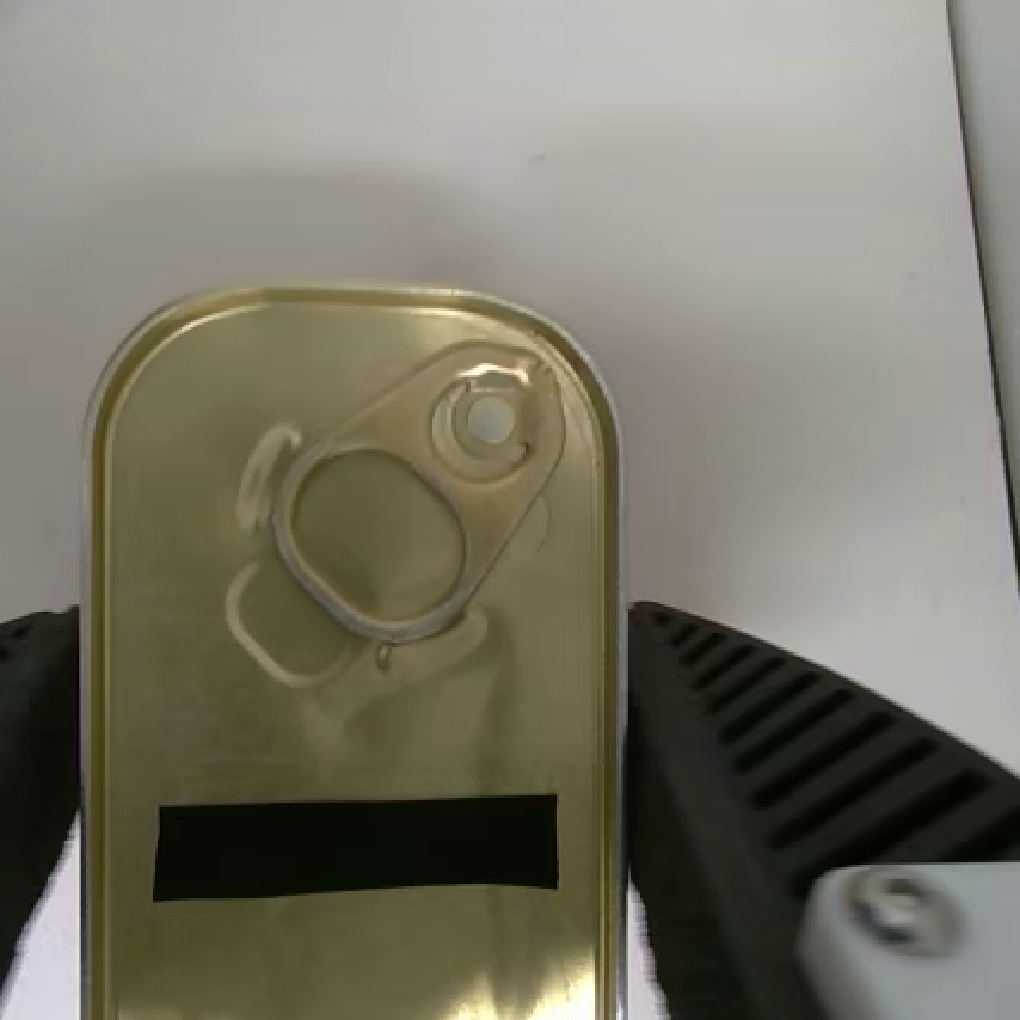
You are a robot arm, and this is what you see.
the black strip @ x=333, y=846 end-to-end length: 3.9 centimetres.
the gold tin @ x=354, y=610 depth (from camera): 9.3 centimetres.
